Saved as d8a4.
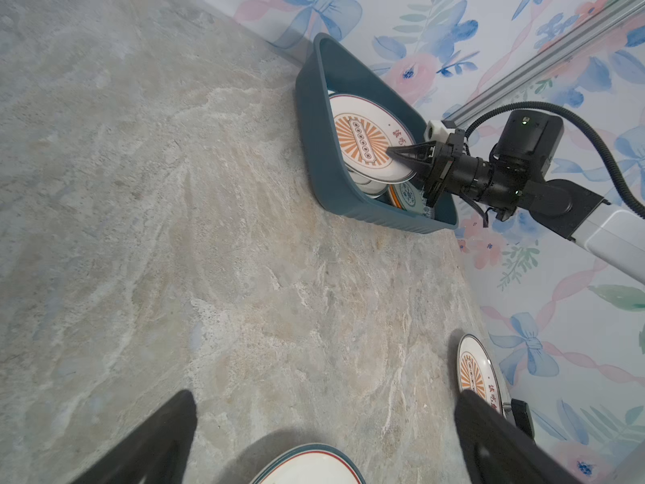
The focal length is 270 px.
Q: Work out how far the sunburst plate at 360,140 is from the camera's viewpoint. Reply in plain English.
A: Estimated at 43.8 centimeters.
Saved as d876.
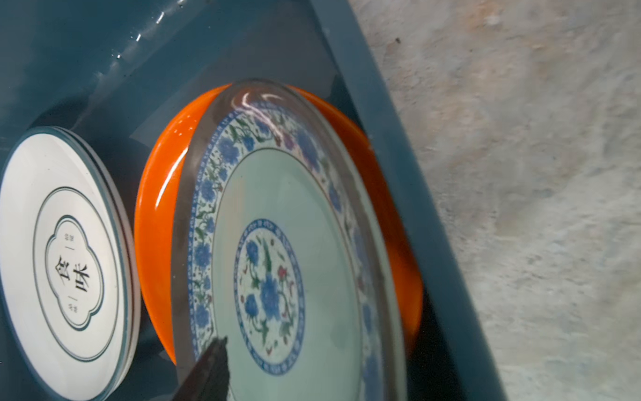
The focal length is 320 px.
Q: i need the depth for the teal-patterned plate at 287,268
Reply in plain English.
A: Looks like 11.6 centimeters.
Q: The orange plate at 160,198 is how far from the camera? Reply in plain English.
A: It's about 16.4 centimeters away.
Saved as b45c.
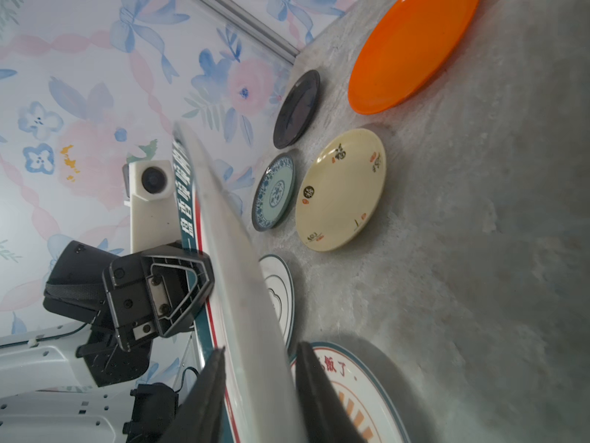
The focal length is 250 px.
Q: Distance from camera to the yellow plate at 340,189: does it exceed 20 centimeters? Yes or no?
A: yes
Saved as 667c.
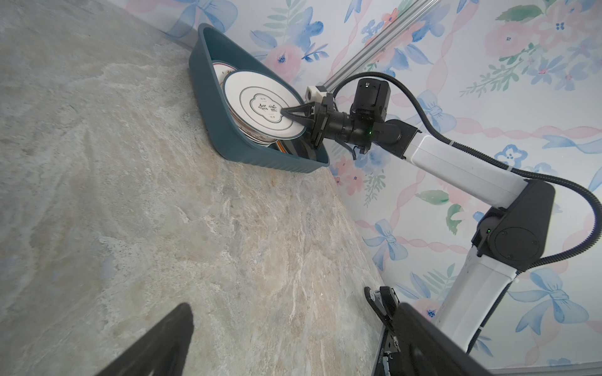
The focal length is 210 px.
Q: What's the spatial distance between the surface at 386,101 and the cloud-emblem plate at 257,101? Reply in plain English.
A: ~26.6 centimeters
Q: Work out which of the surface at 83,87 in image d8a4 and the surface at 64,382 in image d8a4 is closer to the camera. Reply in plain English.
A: The closer one is the surface at 64,382 in image d8a4.
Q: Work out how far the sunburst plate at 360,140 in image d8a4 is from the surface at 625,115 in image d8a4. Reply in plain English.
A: I'd say 57.3 centimeters.
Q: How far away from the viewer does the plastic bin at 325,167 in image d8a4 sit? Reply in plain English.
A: I'd estimate 33.2 centimeters.
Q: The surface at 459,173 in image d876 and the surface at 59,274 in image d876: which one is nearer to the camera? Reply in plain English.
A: That's the surface at 459,173 in image d876.
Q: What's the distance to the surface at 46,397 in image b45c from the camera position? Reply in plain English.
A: Depth: 28.7 centimeters.
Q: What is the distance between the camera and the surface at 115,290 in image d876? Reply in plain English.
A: About 19.5 centimeters.
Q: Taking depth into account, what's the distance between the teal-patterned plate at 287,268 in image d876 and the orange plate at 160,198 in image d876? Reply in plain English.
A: Just about 9.1 centimeters.
